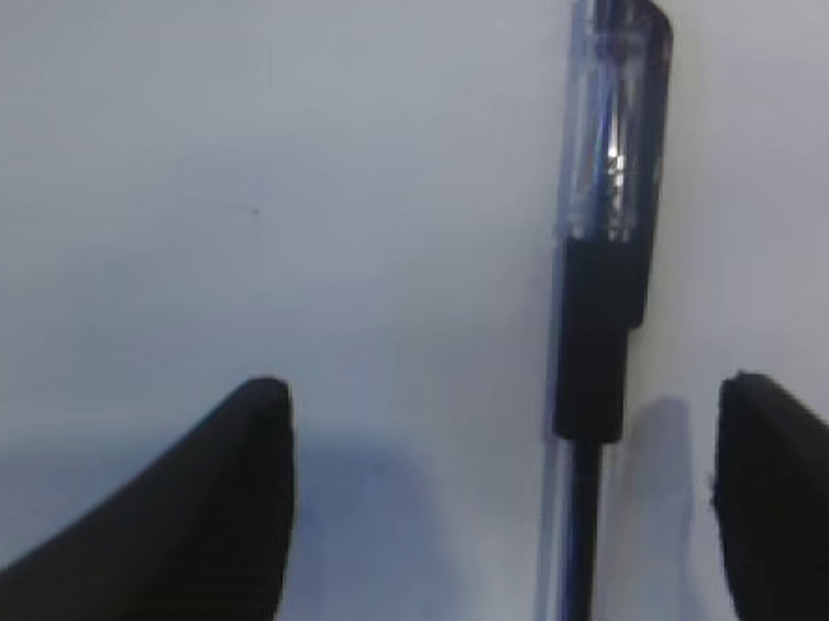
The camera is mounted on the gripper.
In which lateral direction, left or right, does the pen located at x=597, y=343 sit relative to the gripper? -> right
